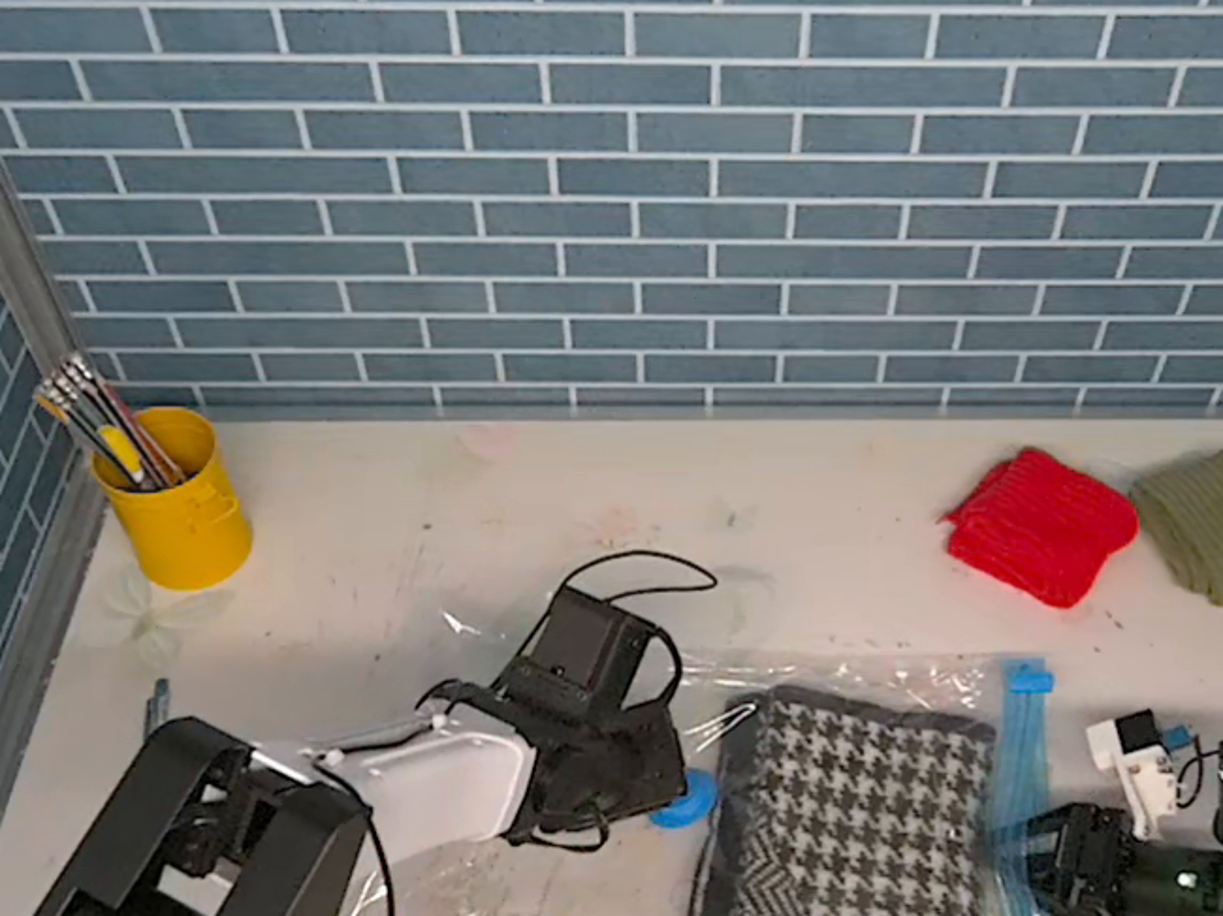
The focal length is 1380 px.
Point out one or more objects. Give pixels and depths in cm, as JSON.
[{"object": "red knitted scarf", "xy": [1043, 527], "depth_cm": 110.1}, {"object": "olive green knitted scarf", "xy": [1218, 520], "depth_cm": 110.1}, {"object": "pencils in cup", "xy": [81, 395], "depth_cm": 102.1}, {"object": "yellow pencil cup", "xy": [192, 535], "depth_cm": 105.5}]
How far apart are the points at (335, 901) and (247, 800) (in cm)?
5.9
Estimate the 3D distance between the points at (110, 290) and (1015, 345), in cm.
77.6
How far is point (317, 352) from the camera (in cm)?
122.3
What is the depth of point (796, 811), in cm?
94.4
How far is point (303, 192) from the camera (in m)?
1.089
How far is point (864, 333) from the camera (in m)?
1.199
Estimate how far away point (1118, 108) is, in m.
1.035
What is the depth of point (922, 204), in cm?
109.6
